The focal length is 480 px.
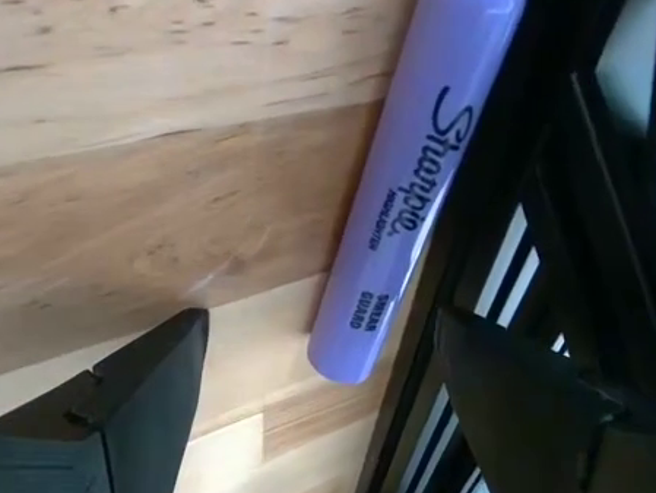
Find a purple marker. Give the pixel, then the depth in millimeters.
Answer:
(418, 183), 97 millimeters

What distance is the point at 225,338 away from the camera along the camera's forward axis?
0.116 metres

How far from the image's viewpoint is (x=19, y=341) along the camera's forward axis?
8.5cm

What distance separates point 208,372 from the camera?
12.1cm

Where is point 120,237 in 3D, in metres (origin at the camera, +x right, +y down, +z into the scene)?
(-0.037, -0.002, 0.082)

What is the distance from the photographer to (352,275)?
111mm

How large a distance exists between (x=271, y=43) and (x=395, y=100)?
2.8 cm

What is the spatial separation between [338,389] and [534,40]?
118 mm

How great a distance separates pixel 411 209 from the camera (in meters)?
0.100

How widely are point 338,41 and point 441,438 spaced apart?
15.9cm

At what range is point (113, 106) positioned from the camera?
0.068 meters

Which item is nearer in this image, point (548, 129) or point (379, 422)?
point (548, 129)

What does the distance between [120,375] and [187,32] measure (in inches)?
2.05

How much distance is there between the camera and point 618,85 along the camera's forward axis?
86 mm

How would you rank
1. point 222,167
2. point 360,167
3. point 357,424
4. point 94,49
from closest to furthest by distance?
point 94,49 < point 222,167 < point 360,167 < point 357,424

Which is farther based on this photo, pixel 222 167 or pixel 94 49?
pixel 222 167

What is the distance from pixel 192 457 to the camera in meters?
0.142

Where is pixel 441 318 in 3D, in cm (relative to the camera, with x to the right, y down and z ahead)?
(2.4, 1.5, 10.5)
